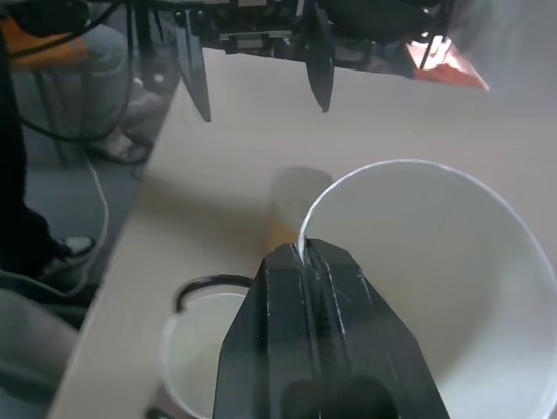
Question: Depth estimate for pixel [524, 239], please.
A: 10 centimetres B: 6 centimetres C: 16 centimetres
Answer: A

Question: Camera-to-pixel [401, 343] range?
A: 13 centimetres B: 6 centimetres
Answer: B

Question: Between pixel [555, 376] and pixel [28, 374], what's closest to the camera?
A: pixel [28, 374] B: pixel [555, 376]
Answer: B

Question: depth of pixel [200, 11] relative to pixel [528, 327], how much more
A: 7 centimetres B: 29 centimetres C: 14 centimetres
Answer: C

Question: Checking: how far is pixel [28, 374] from pixel [181, 317]?
A: 35 centimetres B: 62 centimetres
Answer: A

